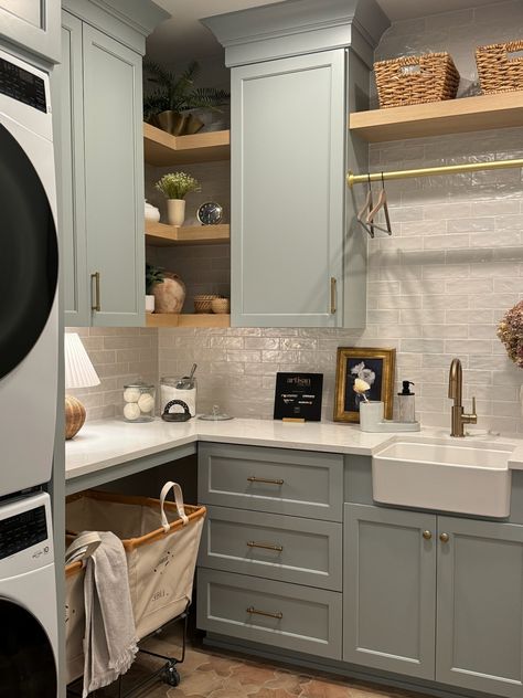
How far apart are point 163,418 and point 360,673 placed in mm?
1351

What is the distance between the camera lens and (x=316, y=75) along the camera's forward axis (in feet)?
9.95

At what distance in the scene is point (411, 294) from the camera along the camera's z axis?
323cm

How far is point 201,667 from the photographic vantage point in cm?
287

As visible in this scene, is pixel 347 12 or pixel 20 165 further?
pixel 347 12

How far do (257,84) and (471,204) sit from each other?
3.49 feet

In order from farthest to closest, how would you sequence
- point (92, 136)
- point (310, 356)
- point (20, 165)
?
point (310, 356) > point (92, 136) > point (20, 165)

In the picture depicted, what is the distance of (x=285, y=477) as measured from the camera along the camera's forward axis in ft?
9.29

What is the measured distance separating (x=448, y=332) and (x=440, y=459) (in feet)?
1.87

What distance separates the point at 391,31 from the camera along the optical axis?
10.6 ft

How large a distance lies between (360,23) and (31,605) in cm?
255

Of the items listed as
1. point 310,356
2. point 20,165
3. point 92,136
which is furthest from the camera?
point 310,356

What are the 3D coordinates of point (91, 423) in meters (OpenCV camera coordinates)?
(-0.77, 0.33, 3.25)

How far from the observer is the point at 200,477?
9.81 feet

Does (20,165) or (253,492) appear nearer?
(20,165)

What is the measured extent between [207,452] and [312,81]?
1.61m

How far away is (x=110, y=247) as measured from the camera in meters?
2.83

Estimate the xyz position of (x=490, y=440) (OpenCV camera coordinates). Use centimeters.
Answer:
(92, 37, 292)

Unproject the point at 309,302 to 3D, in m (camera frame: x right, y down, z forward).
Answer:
(0.20, -0.20, 3.08)

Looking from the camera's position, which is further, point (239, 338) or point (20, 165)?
point (239, 338)

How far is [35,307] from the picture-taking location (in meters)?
1.54

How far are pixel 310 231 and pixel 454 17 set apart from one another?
3.68 ft

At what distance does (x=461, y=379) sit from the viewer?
301 centimetres
